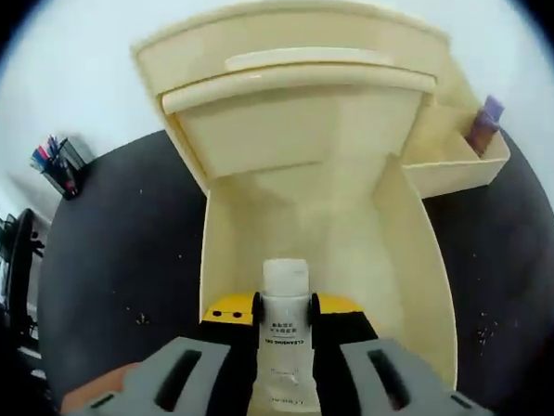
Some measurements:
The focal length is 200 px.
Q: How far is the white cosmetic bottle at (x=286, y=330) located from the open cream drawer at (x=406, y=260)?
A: ~89 mm
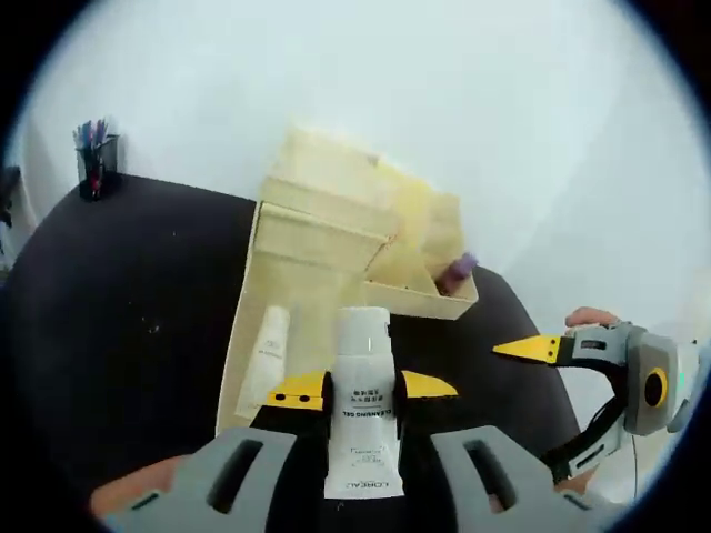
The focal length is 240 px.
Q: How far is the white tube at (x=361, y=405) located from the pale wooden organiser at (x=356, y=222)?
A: ~161 mm
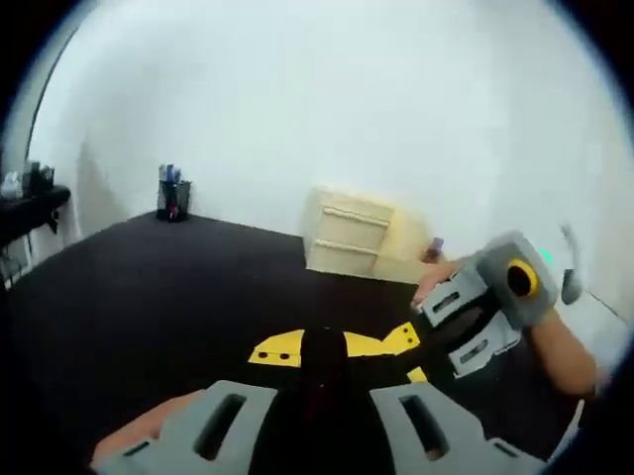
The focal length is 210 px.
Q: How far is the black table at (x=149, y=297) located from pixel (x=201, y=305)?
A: ~72 mm
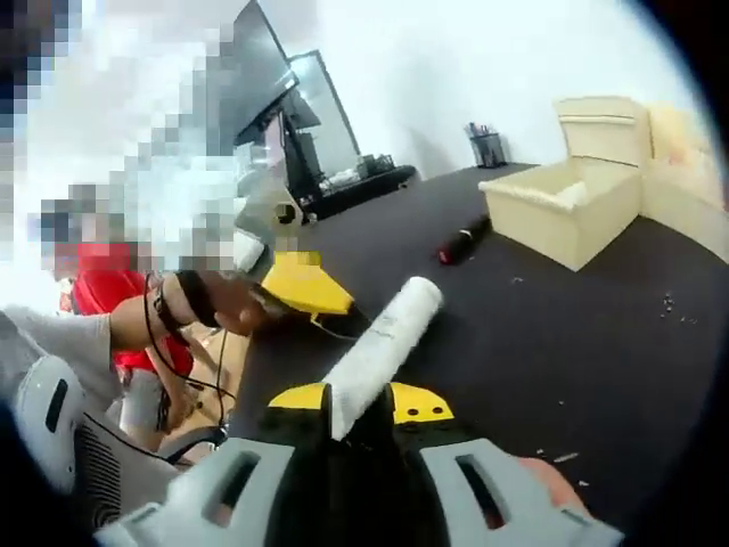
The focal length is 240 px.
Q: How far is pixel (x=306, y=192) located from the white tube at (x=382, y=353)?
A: ~1042 mm
